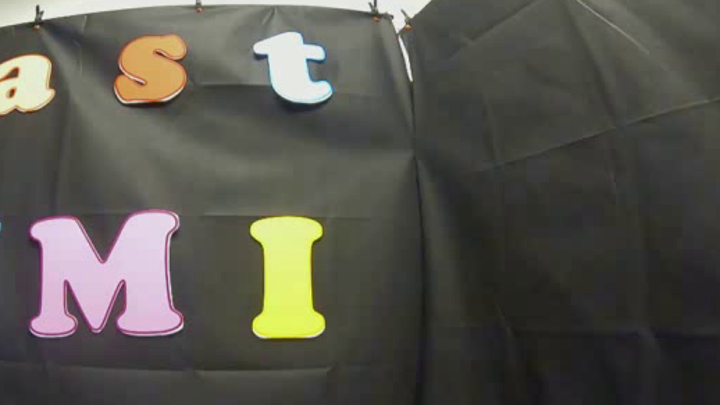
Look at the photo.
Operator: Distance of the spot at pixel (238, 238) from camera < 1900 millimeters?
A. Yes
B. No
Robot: A
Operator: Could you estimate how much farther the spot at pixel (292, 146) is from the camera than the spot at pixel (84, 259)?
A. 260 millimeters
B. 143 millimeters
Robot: A
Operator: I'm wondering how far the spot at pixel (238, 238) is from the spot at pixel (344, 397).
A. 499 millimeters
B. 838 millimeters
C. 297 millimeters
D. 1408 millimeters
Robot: A
